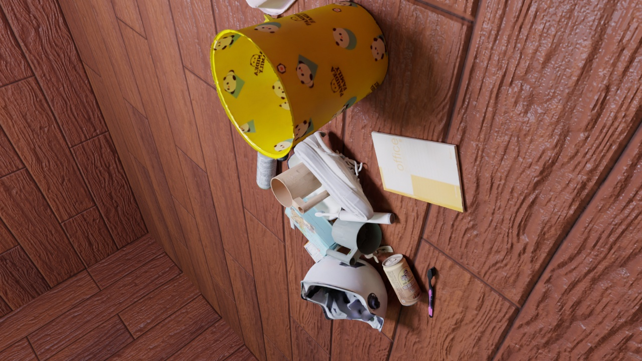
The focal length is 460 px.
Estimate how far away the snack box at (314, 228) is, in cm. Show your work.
Endpoints: (292, 206), (334, 249)
Actual size ~ 16.2 cm
Size in pixels = sqrt((334 - 292)**2 + (249 - 206)**2) = 60 px
Depth = focal length * actual size / size in pixels = 460 * 16.2 / 60 = 124.2 cm
